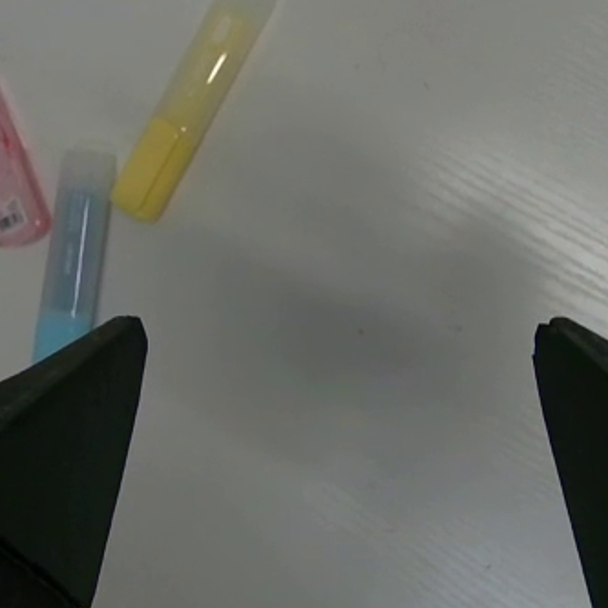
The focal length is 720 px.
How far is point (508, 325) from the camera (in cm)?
29.5
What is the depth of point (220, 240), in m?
0.32
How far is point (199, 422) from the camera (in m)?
0.32
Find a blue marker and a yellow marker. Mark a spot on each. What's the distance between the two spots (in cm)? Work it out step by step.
Blue marker: pixel (88, 168), depth: about 32.5 cm
Yellow marker: pixel (230, 30), depth: about 30.9 cm
Gap in the image plane: about 8.9 cm
Depth gap = 32.5 - 30.9 = 1.6 cm
Total distance = sqrt(gap in the image plane^2 + depth gap^2) = sqrt(8.9^2 + 1.6^2) = 9.0 cm
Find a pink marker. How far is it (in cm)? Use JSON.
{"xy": [15, 205], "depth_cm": 32.4}
